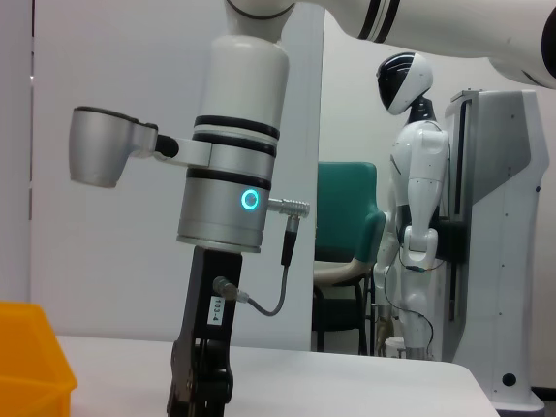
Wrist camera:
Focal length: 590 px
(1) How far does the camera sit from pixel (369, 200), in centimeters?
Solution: Approximately 172 cm.
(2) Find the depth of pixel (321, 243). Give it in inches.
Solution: Roughly 67 in.
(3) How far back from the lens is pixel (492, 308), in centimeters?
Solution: Maybe 195 cm.
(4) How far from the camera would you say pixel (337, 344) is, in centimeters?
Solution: Depth: 228 cm.
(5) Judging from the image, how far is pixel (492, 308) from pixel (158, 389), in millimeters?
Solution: Looks like 1561 mm.
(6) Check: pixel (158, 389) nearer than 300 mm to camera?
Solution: no
